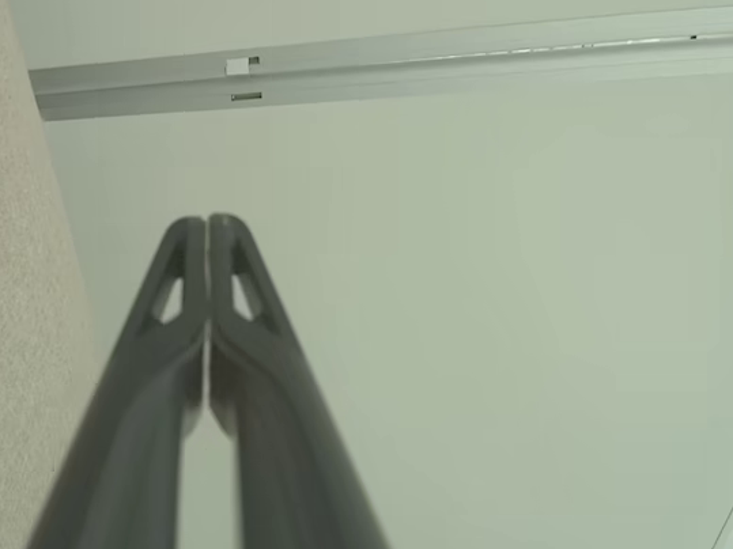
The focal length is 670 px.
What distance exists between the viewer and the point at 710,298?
0.965m

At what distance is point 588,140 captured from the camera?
80.6cm

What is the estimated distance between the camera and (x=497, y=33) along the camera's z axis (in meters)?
0.710

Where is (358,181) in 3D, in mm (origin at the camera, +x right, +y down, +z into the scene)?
(-8, -113, 813)

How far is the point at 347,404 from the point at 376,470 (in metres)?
0.161

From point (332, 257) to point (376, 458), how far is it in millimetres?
403

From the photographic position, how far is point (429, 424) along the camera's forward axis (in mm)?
1086

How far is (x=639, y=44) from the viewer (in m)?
0.736

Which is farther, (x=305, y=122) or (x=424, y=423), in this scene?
(x=424, y=423)

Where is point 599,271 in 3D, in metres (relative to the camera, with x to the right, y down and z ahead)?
(0.280, -0.010, 0.927)

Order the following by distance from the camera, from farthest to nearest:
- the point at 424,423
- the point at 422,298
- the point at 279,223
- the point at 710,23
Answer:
the point at 424,423, the point at 422,298, the point at 279,223, the point at 710,23

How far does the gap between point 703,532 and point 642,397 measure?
368mm

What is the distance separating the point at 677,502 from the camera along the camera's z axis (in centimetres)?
124.2

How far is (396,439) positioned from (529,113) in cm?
55.6

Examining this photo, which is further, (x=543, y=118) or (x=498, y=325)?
(x=498, y=325)

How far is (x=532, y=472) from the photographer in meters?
1.177

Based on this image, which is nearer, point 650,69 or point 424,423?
point 650,69

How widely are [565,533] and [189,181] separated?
2.997 feet

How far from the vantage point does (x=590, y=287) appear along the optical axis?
94.3cm

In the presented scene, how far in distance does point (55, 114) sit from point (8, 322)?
0.482 m

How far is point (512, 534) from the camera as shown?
4.215 feet

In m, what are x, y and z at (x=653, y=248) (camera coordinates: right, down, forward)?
(0.336, -0.038, 0.910)

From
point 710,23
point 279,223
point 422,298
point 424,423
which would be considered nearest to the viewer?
point 710,23
